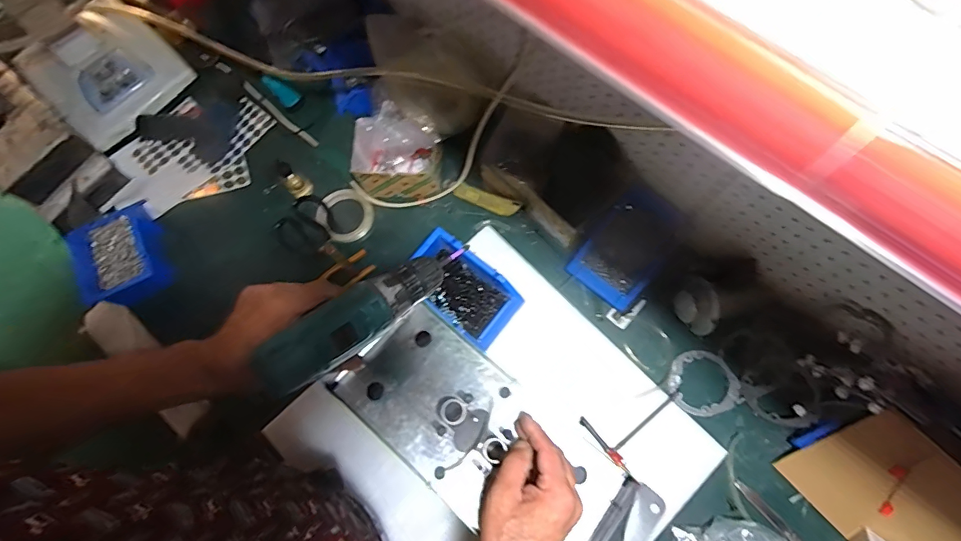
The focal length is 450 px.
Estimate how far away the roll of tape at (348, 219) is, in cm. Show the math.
Edges: (315, 215), (374, 215)
Actual size across the line of sight ~ 10.9 cm
Size in the image = 374 - 315 = 59 px
Depth = focal length * actual size / size in the image = 450 * 10.9 / 59 = 83.1 cm
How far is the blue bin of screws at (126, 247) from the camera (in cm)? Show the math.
Edges: (72, 267), (163, 233)
Actual size across the line of sight ~ 16.8 cm
Size in the image = sqrt((163 - 72)**2 + (267 - 233)**2) = 97 px
Depth = focal length * actual size / size in the image = 450 * 16.8 / 97 = 77.9 cm
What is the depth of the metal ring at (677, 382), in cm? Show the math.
Edges: (662, 385), (741, 385)
Actual size across the line of sight ~ 12.8 cm
Size in the image = 741 - 662 = 79 px
Depth = focal length * actual size / size in the image = 450 * 12.8 / 79 = 72.9 cm
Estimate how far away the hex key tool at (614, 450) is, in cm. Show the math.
Edges: (677, 390), (622, 468)
Actual size across the line of sight ~ 15.1 cm
Size in the image = sqrt((677 - 622)**2 + (468 - 390)**2) = 95 px
Depth = focal length * actual size / size in the image = 450 * 15.1 / 95 = 71.5 cm
